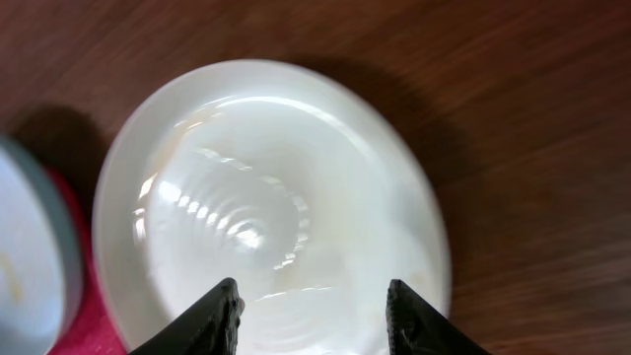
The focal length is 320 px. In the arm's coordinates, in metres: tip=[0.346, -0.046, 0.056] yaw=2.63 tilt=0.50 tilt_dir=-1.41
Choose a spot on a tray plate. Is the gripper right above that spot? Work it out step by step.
Tray plate: at (20, 248)
Where the gripper would land: (355, 243)
Offset right in the image ≈ -0.262 m
Offset up in the image ≈ -0.029 m
Image right, in the arm's axes = (cos(yaw), sin(yaw)) = (cos(2.63), sin(2.63)) = (-0.872, 0.490)
Image up, in the arm's axes = (-sin(yaw), cos(yaw)) = (-0.490, -0.872)
Move = offset right × image right + offset up × image up = -0.262 × (-0.872, 0.490) + (-0.029) × (-0.490, -0.872) = (0.243, -0.103) m
Target = tip + move = (0.346, -0.046) + (0.243, -0.103) = (0.589, -0.149) m
Length of the move = √(0.243² + (-0.103)²) = 0.264 m
Lined up (within 0.02 m)? 0.264 ≥ 0.02, so no
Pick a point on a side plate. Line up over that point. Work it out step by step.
Side plate: at (267, 198)
Where the gripper would land: (355, 243)
Offset right in the image ≈ -0.049 m
Offset up in the image ≈ 0.020 m
Image right, in the arm's axes = (cos(yaw), sin(yaw)) = (cos(2.63), sin(2.63)) = (-0.872, 0.490)
Image up, in the arm's axes = (-sin(yaw), cos(yaw)) = (-0.490, -0.872)
Move = offset right × image right + offset up × image up = -0.049 × (-0.872, 0.490) + 0.020 × (-0.490, -0.872) = (0.033, -0.041) m
Target = tip + move = (0.346, -0.046) + (0.033, -0.041) = (0.379, -0.087) m
Length of the move = √(0.033² + (-0.041)²) = 0.053 m
Lined up to begin with (within 0.02 m)? 0.053 ≥ 0.02, so no
